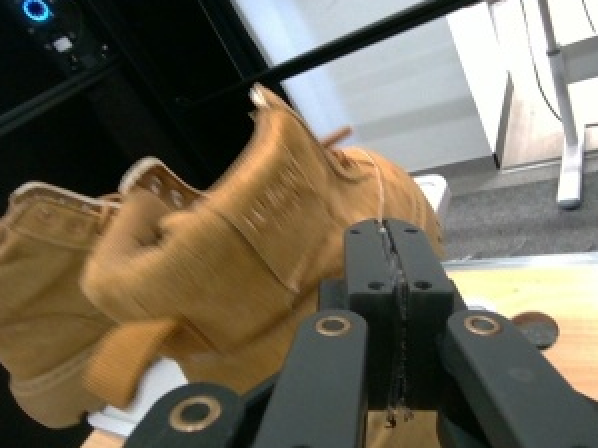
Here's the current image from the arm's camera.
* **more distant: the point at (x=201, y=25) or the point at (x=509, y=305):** The point at (x=201, y=25)
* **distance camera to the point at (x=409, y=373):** 8 centimeters
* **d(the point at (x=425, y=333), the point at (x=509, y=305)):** 40 centimeters
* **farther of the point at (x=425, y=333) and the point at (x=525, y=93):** The point at (x=525, y=93)
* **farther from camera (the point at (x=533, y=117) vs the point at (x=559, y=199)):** The point at (x=533, y=117)
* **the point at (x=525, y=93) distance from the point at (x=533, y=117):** 25 centimeters
